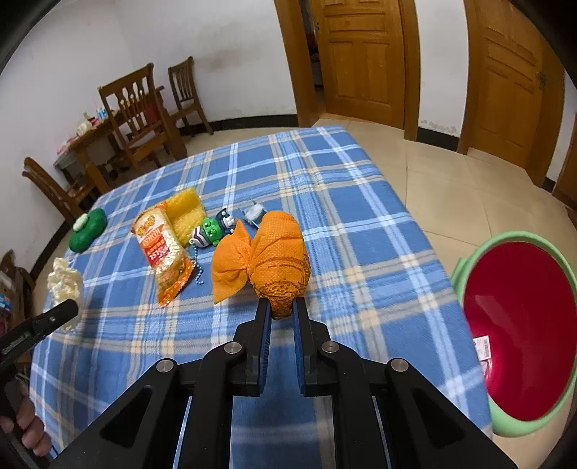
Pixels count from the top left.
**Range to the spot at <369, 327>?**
approximately 13.2 cm

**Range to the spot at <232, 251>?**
approximately 13.7 cm

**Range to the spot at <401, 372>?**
approximately 6.1 cm

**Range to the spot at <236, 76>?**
approximately 150.6 cm

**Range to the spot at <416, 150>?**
approximately 124.8 cm

